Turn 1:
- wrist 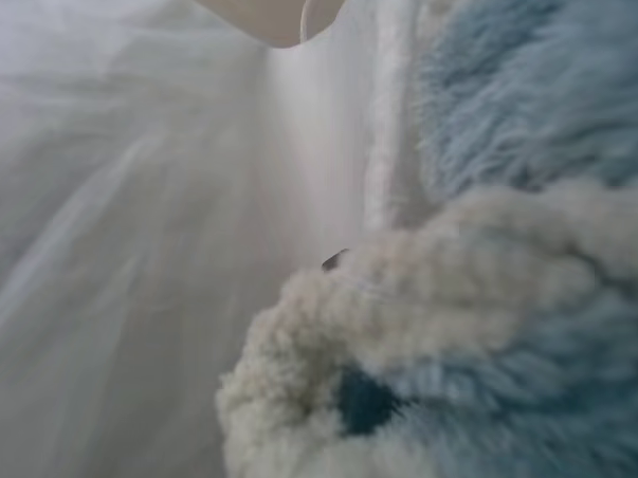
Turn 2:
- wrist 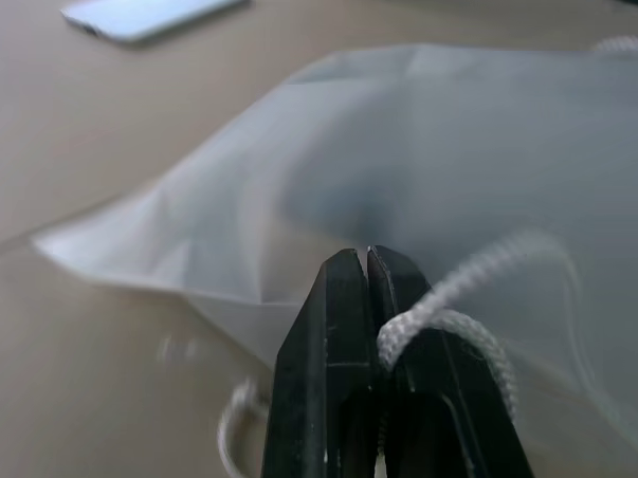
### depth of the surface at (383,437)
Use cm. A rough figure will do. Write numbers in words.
six centimetres

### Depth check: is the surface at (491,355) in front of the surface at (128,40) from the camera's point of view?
yes

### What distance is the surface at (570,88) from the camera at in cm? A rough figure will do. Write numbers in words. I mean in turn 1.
seven centimetres

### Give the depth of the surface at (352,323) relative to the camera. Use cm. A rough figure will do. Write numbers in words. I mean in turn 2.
six centimetres

